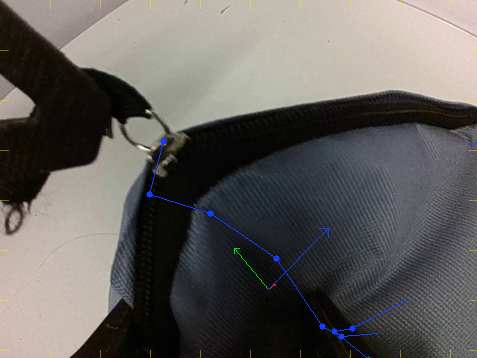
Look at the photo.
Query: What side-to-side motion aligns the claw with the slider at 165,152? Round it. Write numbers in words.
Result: Two centimetres left.
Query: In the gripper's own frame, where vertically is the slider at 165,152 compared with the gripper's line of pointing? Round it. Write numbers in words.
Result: Five centimetres up.
